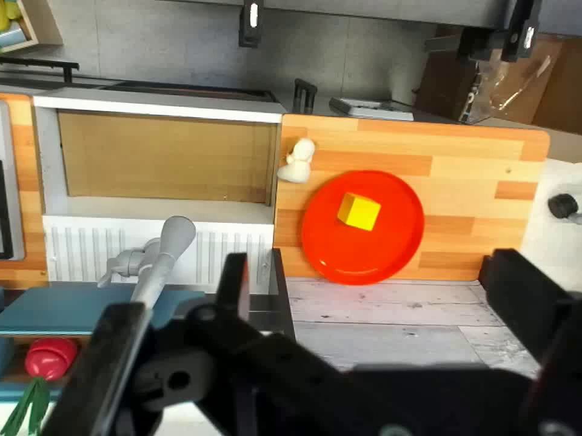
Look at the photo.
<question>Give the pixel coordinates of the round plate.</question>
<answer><340, 251></answer>
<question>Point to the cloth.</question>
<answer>This photo doesn't show any cloth.</answer>
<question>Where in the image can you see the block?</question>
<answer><359, 212></answer>
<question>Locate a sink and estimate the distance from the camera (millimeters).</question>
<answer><168, 157>, 713 mm</answer>
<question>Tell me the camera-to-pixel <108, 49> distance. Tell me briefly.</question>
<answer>The depth of pixel <108, 49> is 1106 mm.</answer>
